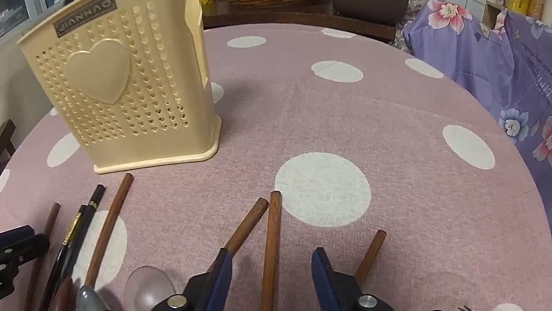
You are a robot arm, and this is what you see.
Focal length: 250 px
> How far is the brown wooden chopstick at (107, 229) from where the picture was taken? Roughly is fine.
6 inches.
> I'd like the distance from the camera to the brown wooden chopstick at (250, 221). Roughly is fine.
6 inches.
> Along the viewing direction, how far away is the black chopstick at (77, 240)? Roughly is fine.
6 inches.
